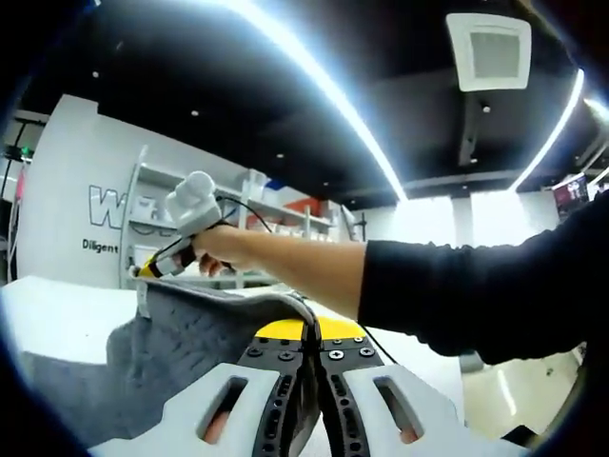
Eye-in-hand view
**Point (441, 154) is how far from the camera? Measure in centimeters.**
Approximately 315.7 cm

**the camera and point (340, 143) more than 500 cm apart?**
No

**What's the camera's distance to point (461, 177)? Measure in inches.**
Approximately 152.5 in

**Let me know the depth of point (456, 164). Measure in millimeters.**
Approximately 3359 mm

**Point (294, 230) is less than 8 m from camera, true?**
Yes

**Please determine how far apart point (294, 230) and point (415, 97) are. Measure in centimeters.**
Approximately 294.3 cm

